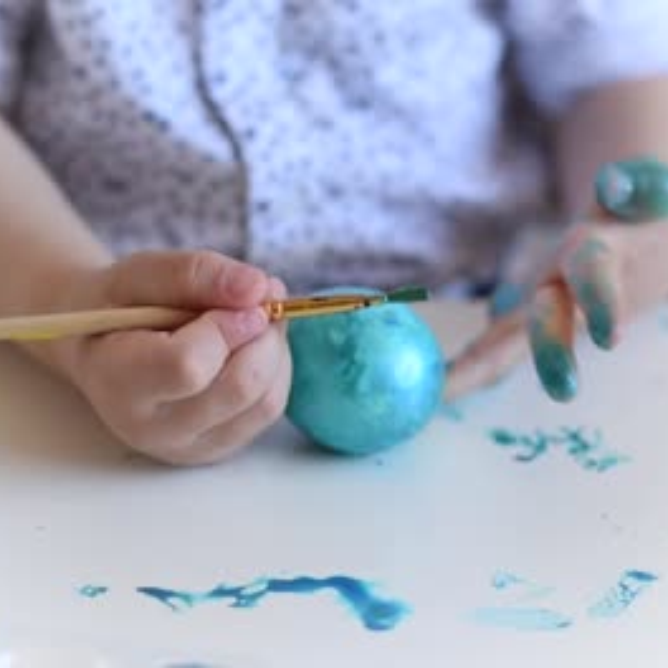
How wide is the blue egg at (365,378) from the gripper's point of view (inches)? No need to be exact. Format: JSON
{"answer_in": 2}
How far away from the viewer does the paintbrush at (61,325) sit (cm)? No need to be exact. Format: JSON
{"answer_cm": 67}
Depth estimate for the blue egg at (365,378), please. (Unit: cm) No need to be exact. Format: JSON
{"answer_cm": 71}
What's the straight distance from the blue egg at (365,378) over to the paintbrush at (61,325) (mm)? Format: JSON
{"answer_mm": 90}
